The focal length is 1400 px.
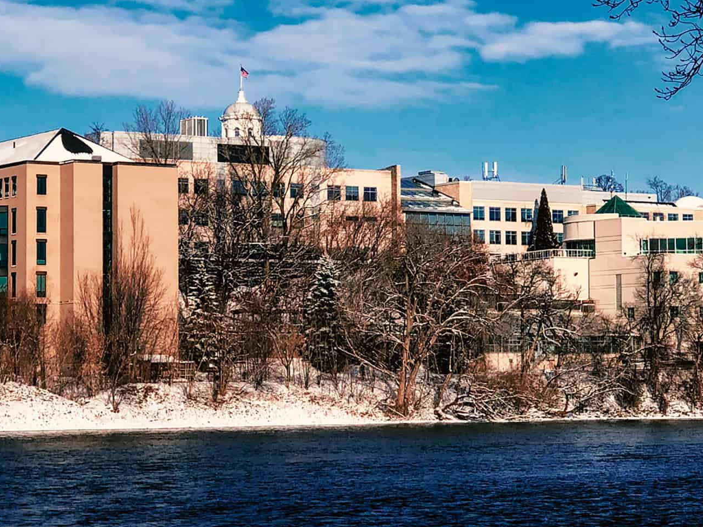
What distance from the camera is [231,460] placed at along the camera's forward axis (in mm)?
72570

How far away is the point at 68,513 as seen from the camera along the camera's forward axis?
5078 centimetres

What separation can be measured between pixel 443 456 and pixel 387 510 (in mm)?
22524

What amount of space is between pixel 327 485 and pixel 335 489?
57.5 inches

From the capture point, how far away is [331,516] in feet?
169

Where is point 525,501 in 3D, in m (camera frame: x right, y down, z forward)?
(6.87, 9.45, 56.43)

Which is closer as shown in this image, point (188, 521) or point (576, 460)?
point (188, 521)

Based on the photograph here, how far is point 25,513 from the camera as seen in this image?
166 feet

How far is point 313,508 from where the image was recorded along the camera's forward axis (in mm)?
53503

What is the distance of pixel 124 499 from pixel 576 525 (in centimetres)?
1742

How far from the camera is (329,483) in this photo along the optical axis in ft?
203

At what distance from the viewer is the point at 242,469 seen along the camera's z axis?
6762 cm

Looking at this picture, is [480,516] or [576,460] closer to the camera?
[480,516]

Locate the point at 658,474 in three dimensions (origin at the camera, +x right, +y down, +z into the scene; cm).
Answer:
(1442, 996, 6742)

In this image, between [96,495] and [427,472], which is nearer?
[96,495]

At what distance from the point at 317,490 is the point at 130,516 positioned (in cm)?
1119

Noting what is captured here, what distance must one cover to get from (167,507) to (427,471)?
60.1ft

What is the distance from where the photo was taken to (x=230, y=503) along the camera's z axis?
5458 cm

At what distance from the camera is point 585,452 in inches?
3105

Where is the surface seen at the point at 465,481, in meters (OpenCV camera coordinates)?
(5.08, 9.81, 63.73)

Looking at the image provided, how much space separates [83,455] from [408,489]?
22683 mm
